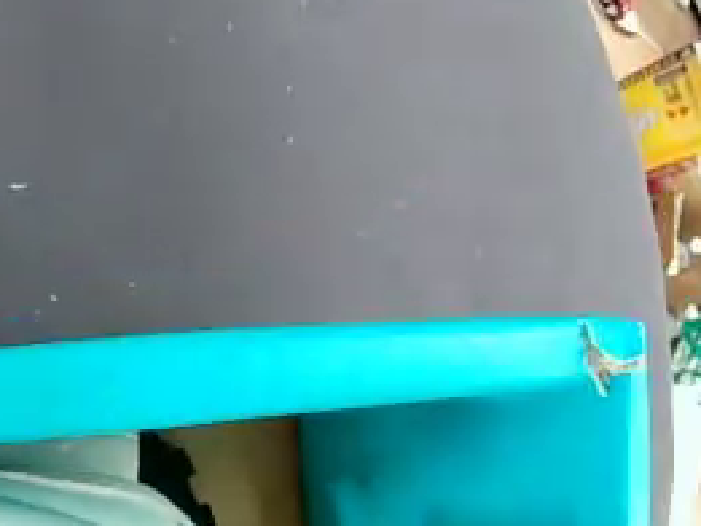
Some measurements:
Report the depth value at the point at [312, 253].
0.207 m.
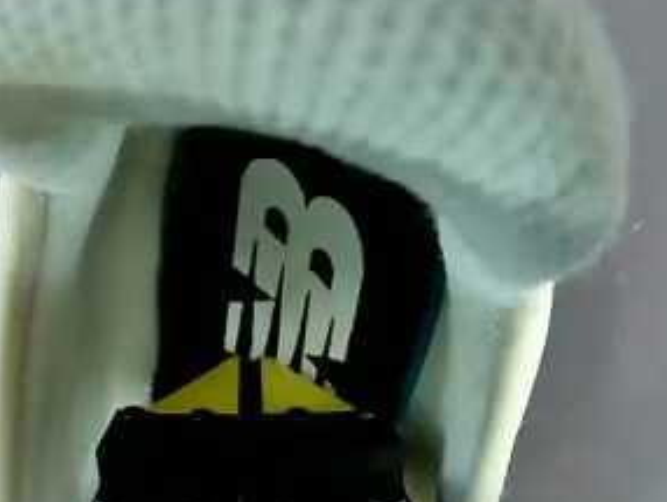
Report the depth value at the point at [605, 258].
0.153 m.
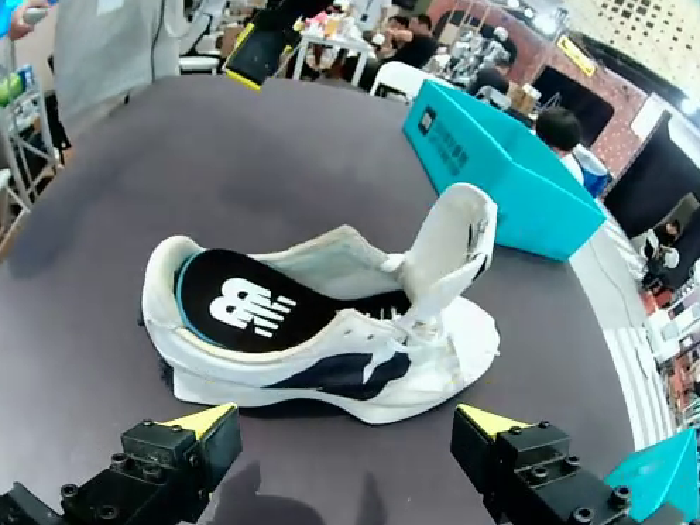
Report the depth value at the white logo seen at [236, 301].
0.161 m.
